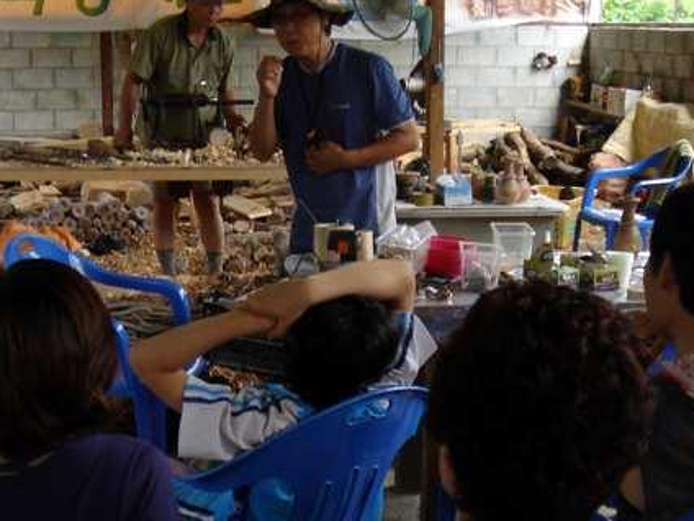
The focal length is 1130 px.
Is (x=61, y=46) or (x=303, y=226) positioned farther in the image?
(x=61, y=46)

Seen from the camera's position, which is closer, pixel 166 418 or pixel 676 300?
pixel 676 300

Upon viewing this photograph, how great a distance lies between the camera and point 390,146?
4133mm

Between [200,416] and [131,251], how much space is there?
5.79 metres

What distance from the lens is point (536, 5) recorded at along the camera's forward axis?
10257 millimetres

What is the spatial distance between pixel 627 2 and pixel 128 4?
477cm

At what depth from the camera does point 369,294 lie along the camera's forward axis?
2.50 meters

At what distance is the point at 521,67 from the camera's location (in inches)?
435

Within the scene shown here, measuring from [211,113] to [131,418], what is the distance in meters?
3.34

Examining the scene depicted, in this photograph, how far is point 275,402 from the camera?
231 cm

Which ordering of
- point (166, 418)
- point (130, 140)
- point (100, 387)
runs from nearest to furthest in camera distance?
point (100, 387)
point (166, 418)
point (130, 140)

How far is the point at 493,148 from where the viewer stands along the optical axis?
1004 cm

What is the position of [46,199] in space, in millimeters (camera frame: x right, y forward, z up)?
(-2401, 8975, 492)

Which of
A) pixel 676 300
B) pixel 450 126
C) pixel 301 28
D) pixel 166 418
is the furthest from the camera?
pixel 450 126

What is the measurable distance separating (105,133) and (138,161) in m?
3.89

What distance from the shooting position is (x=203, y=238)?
6851mm

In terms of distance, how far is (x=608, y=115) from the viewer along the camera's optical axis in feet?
33.8

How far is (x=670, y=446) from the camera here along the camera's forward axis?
2.02 metres

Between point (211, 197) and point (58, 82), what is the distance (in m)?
4.31

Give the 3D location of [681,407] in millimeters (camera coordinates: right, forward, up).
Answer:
(587, 2022, -258)

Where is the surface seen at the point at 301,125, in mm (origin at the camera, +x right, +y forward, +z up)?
(-169, 4239, 503)

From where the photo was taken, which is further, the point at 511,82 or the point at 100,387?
the point at 511,82

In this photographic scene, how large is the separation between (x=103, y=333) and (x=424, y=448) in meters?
2.06
